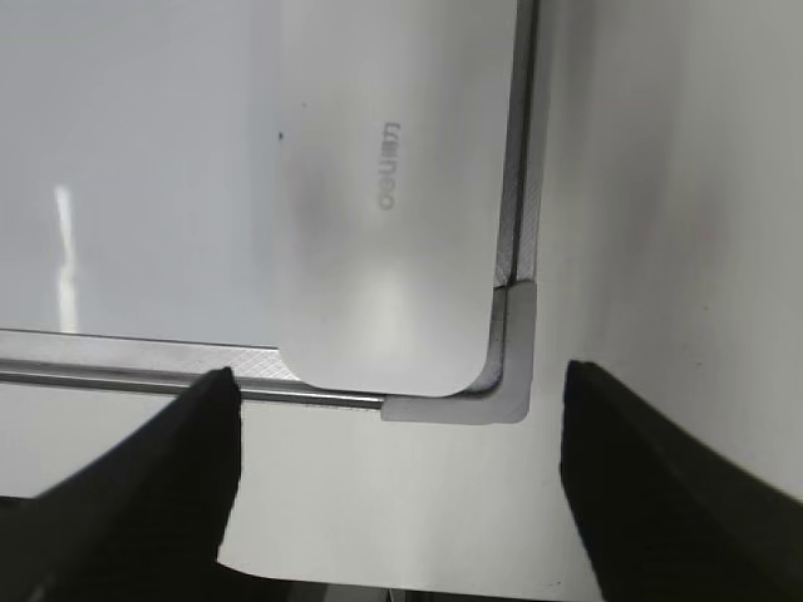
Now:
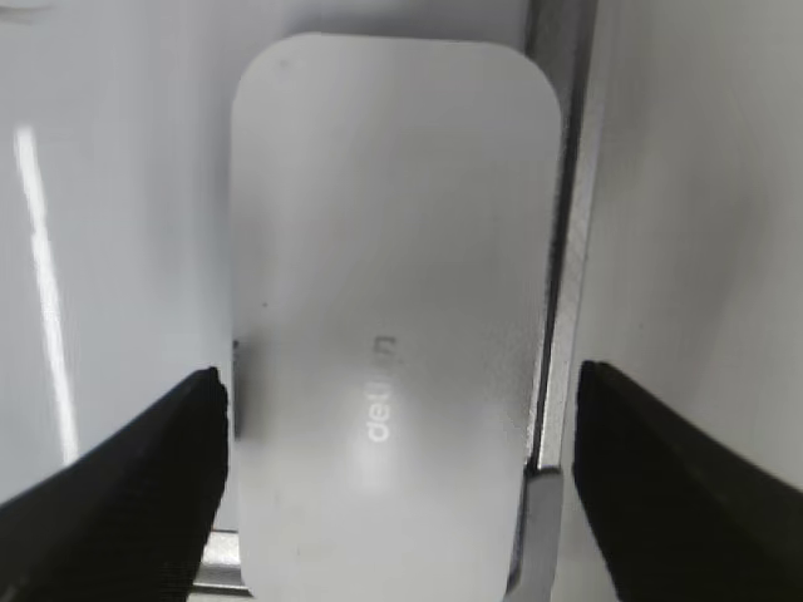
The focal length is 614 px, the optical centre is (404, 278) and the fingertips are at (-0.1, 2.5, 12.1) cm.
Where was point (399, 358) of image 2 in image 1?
[402, 141]
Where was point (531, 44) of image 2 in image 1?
out of view
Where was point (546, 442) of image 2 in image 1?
[522, 256]
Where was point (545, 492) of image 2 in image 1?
[522, 296]
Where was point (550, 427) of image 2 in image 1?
[525, 242]
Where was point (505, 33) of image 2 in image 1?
out of view
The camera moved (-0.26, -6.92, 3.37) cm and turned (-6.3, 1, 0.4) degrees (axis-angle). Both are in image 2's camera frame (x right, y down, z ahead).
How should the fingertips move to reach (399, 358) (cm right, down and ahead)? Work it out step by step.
In image 1: (402, 141)
Lens distortion: small
With the camera's turn undone = (402, 141) rotated by (6.3, -1, -0.4) degrees = (390, 68)
Shift in y = 68 − 358 = -290 px
Pixels from centre = 68 − 278 = -210 px
Depth = (focal length × move down − pixels from centre × move ahead) ÷ shift = (614 × (-6.92) − (-210) × 3.37) ÷ (-290) = (-4248.88 − (-707.7)) ÷ (-290) = -3541.18 ÷ (-290) = 12.2 cm
Right of the camera = (x − centre x) × depth ÷ focal length = (399 − 404) × 12.2 ÷ 614 = -0.1 cm
Down from the camera = (y − centre y) × depth ÷ focal length = (358 − 278) × 12.2 ÷ 614 = 1.6 cm
From the fingertips = (right, down, depth) − fingertips = (-0.1, 1.6, 12.2) − (-0.1, 2.5, 12.1) = (0.0, -0.9, 0.1) cm
Is that point where the fingertips would close? yes
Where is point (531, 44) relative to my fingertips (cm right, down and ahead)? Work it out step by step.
In image 1: out of view, so can't triangulate
Estimated depth ≈ 13.2 cm
Right of the camera = (x − centre x) × depth ÷ focal length = (531 − 404) × 13.2 ÷ 614 = 2.7 cm
Down from the camera = (y − centre y) × depth ÷ focal length = (44 − 278) × 13.2 ÷ 614 = -5.0 cm
From the fingertips = (right, down, depth) − fingertips = (2.7, -5.0, 13.2) − (-0.1, 2.5, 12.1) = (2.8, -7.5, 1.1) cm
Is that point where the fingertips would close? no
